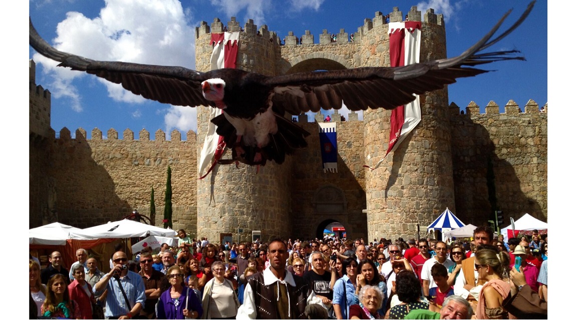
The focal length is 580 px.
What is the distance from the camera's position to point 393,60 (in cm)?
2003

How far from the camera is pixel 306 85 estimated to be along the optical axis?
15.7 ft

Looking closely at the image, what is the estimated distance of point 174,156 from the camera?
2661 centimetres

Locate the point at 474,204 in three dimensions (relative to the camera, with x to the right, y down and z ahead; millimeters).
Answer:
(7469, 1799, 23469)

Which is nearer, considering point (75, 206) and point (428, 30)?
point (428, 30)

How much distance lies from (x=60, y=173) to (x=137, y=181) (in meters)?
3.45

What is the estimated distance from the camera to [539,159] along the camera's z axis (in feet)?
77.7

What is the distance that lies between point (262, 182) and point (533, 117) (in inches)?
452

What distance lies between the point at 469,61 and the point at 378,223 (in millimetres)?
16967

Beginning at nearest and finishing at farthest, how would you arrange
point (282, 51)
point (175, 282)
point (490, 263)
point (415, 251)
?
1. point (490, 263)
2. point (175, 282)
3. point (415, 251)
4. point (282, 51)

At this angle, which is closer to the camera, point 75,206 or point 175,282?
point 175,282

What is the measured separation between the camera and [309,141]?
25.3 m

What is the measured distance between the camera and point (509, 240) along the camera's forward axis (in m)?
8.29

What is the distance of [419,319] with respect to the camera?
3.59 metres

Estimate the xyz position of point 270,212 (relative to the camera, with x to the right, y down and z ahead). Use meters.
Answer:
(-0.69, 1.99, 22.20)

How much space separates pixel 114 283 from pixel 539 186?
21.2 metres

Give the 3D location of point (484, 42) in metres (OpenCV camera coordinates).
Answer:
(1.27, -0.76, 3.79)

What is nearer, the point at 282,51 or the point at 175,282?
the point at 175,282

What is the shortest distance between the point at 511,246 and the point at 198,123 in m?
16.2

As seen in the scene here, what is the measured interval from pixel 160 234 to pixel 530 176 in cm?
1606

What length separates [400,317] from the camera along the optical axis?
389cm

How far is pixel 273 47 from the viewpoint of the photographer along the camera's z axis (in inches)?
926

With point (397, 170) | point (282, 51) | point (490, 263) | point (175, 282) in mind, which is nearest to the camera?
point (490, 263)
